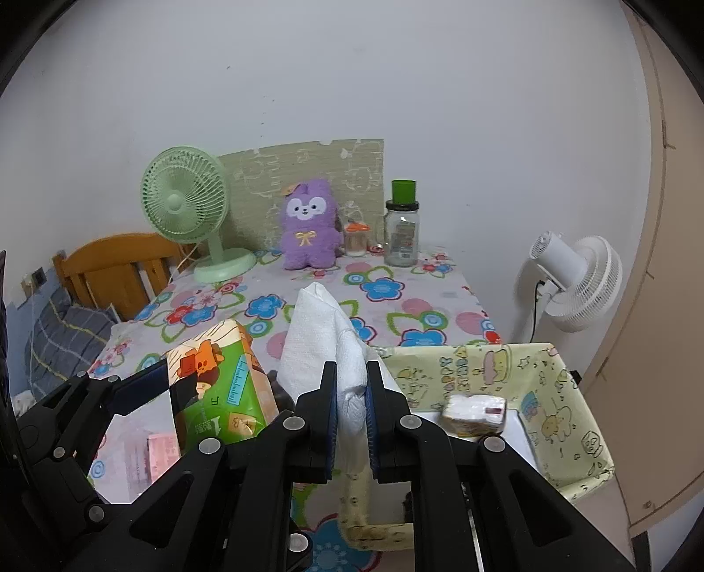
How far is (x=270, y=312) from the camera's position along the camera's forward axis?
471mm

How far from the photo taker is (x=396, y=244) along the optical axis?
57.8 centimetres

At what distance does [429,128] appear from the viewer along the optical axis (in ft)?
1.826

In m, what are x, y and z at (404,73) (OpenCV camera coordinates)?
(0.134, -0.560, 0.479)

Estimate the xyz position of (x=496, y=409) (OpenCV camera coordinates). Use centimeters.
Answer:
(11.7, 8.6, 18.2)

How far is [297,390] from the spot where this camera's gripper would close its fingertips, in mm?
30

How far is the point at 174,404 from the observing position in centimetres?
11.6

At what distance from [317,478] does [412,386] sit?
0.193 meters

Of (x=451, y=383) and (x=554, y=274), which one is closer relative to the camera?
(x=451, y=383)

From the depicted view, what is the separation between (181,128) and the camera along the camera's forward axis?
0.545m

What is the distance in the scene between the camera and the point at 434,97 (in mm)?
509

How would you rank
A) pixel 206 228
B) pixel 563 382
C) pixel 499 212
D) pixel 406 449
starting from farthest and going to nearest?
pixel 499 212 → pixel 206 228 → pixel 563 382 → pixel 406 449

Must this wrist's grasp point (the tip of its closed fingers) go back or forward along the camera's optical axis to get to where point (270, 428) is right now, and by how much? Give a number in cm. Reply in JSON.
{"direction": "back", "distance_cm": 5.3}

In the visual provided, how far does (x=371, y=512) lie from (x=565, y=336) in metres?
1.132

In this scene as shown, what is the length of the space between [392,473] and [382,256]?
2.026 feet

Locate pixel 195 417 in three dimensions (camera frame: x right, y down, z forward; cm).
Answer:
(-7.8, 5.8, 11.1)

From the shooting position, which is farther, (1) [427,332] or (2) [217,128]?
(2) [217,128]

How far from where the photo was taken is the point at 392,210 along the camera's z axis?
0.544 m

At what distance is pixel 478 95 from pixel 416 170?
0.286 metres

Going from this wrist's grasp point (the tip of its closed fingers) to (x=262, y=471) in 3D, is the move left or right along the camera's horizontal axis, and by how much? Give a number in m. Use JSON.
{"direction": "left", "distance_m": 0.024}

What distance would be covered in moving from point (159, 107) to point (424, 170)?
0.802m

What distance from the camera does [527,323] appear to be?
786 mm

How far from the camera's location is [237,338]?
0.135m

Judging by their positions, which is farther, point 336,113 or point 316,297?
point 336,113

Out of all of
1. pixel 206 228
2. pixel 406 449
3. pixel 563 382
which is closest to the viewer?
pixel 406 449

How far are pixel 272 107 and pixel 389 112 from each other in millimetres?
296

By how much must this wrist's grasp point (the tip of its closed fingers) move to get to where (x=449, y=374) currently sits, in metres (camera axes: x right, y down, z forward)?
(0.091, 0.031, 0.105)
